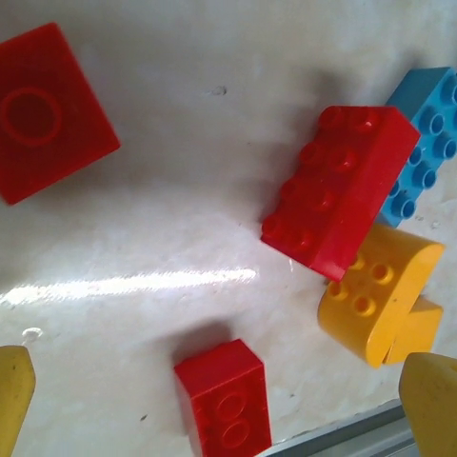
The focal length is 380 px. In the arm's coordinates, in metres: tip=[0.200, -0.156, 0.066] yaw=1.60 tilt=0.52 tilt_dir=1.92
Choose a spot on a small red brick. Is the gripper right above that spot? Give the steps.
Small red brick: at (223, 405)
Spot straight below the gripper: (147, 284)
Offset right in the picture ≈ 0.021 m
Offset up in the picture ≈ -0.046 m
Picture right, in the arm's axes = (cos(yaw), sin(yaw)) = (cos(1.60), sin(1.60)) = (-0.029, 1.000)
Picture up, in the arm's axes = (-sin(yaw), cos(yaw)) = (-1.000, -0.029)
Move = offset right × picture right + offset up × picture up = 0.021 × (-0.029, 1.000) + (-0.046) × (-1.000, -0.029) = (0.045, 0.022) m
Target = tip + move = (0.200, -0.156) + (0.045, 0.022) = (0.245, -0.134) m
Length of the move = √(0.045² + 0.022²) = 0.050 m
Lined up (within 0.02 m)? 0.050 ≥ 0.02, so no
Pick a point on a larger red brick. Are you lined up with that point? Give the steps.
Larger red brick: at (340, 190)
Spot straight below the gripper: (147, 284)
Offset right in the picture ≈ 0.063 m
Offset up in the picture ≈ 0.036 m
Picture right, in the arm's axes = (cos(yaw), sin(yaw)) = (cos(1.60), sin(1.60)) = (-0.029, 1.000)
Picture up, in the arm's axes = (-sin(yaw), cos(yaw)) = (-1.000, -0.029)
Move = offset right × picture right + offset up × picture up = 0.063 × (-0.029, 1.000) + 0.036 × (-1.000, -0.029) = (-0.038, 0.062) m
Target = tip + move = (0.200, -0.156) + (-0.038, 0.062) = (0.162, -0.094) m
Length of the move = √((-0.038)² + 0.062²) = 0.073 m
Lined up (within 0.02 m)? 0.073 ≥ 0.02, so no
